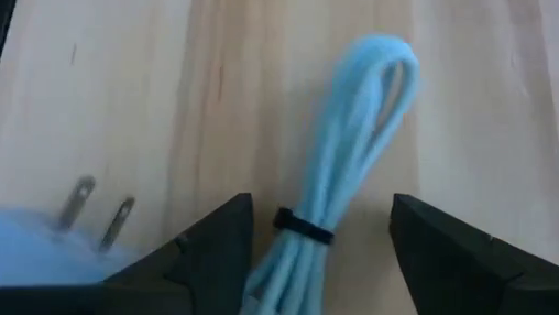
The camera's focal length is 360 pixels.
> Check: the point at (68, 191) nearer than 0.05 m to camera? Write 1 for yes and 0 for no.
0
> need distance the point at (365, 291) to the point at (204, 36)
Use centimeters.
about 8.5 cm
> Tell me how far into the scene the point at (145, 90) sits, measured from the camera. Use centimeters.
about 10.5 cm
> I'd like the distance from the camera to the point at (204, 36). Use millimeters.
about 108 mm
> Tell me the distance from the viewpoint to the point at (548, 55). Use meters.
about 0.105 m
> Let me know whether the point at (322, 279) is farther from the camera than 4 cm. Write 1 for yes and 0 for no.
1
